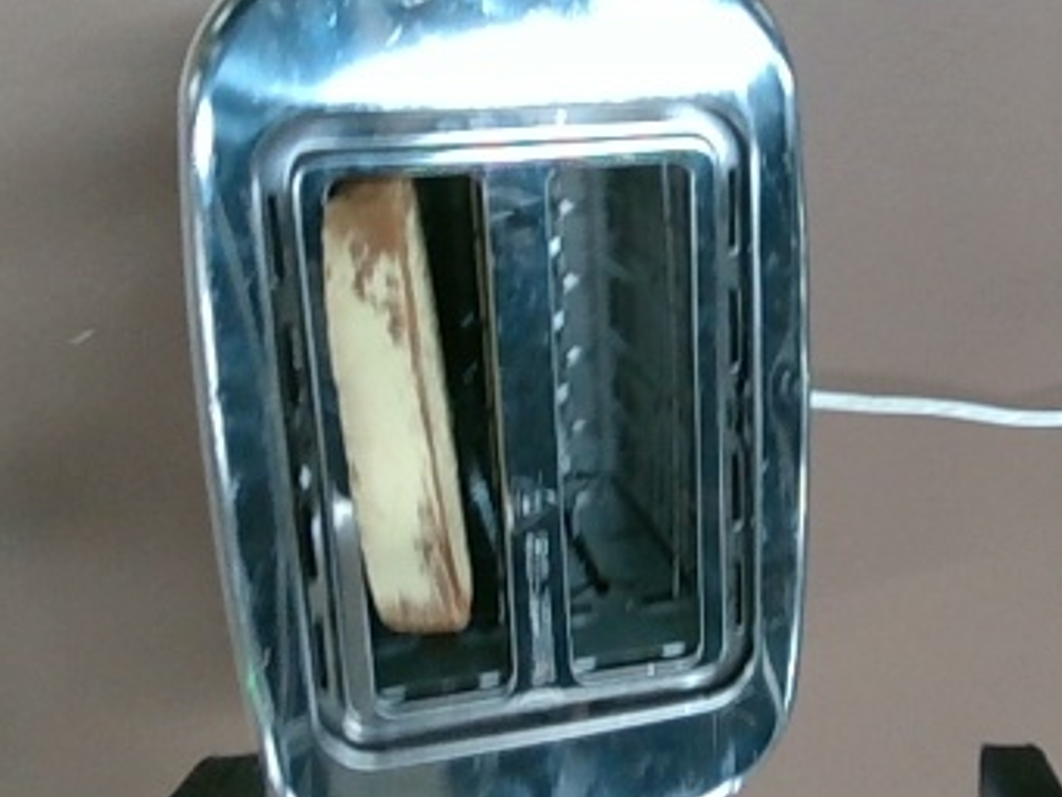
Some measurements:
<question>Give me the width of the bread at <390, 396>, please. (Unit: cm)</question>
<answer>Something like 2.6 cm.</answer>
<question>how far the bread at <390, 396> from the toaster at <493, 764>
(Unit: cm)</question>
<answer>Straight line: 10.6 cm.</answer>
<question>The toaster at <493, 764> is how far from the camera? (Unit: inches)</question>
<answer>Estimated at 12.7 in.</answer>
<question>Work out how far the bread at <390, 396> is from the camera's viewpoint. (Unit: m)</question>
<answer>Its depth is about 0.292 m.</answer>
